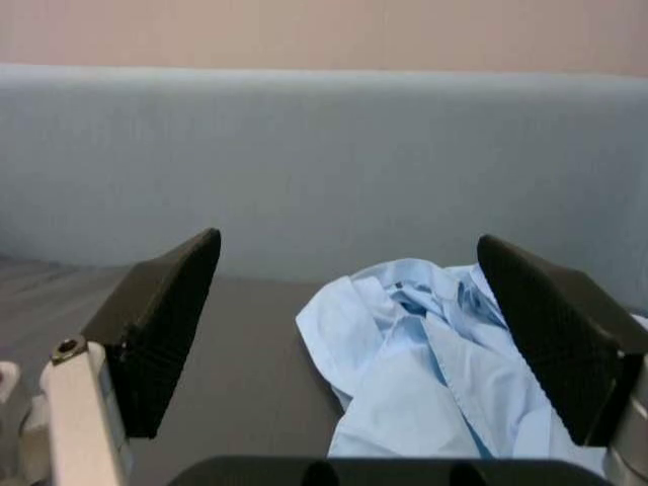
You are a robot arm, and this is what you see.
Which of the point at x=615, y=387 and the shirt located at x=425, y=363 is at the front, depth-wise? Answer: the point at x=615, y=387
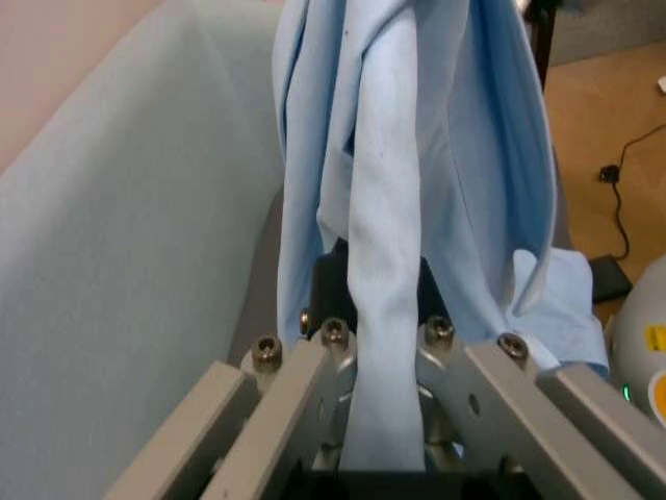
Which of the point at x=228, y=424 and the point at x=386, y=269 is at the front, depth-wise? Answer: the point at x=228, y=424
